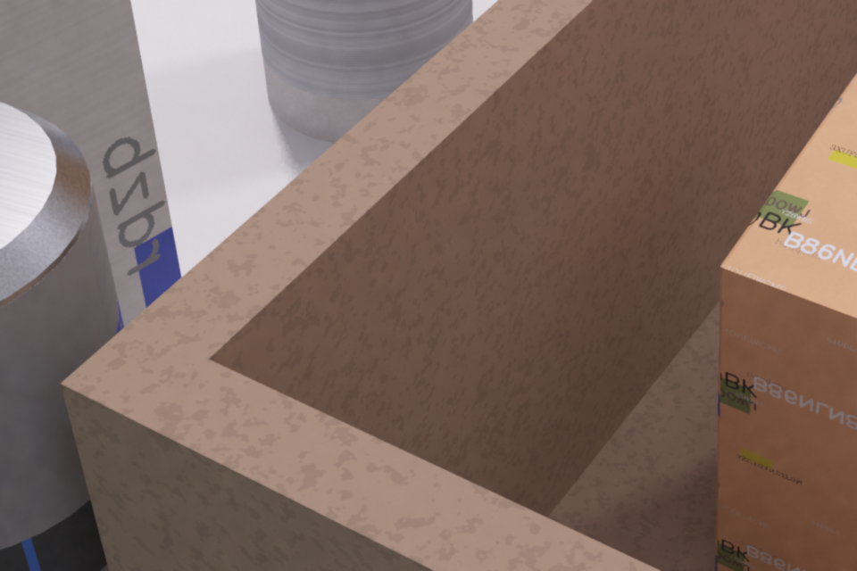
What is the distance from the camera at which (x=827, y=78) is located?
415mm

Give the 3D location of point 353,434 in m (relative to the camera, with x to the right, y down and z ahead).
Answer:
(-0.009, 0.019, 0.215)

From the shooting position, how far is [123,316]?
1.292 feet

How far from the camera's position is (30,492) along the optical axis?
0.797ft

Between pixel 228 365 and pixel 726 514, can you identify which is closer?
pixel 228 365

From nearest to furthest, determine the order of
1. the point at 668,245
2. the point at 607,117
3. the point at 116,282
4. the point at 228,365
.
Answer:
the point at 228,365 → the point at 607,117 → the point at 668,245 → the point at 116,282

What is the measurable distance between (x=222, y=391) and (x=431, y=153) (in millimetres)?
57

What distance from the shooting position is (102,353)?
8.98 inches

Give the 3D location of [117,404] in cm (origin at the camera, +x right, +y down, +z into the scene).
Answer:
(-4.0, 1.5, 22.1)

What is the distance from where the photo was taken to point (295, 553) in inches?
8.46

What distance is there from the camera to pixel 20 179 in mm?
234

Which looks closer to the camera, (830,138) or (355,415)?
(355,415)

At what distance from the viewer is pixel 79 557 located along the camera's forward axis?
0.842 ft

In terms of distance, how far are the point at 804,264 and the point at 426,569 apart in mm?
100

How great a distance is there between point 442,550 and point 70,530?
0.075 meters

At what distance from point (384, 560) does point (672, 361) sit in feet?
0.643

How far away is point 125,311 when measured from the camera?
0.393 meters

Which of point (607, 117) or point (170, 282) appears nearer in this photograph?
point (607, 117)

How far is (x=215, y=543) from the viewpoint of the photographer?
0.226 m

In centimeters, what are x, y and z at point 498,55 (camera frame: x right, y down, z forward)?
(1.1, -3.7, 27.7)

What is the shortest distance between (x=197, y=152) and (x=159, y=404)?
248 millimetres

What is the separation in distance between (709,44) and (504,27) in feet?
0.235

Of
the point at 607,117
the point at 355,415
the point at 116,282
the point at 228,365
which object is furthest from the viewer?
the point at 116,282
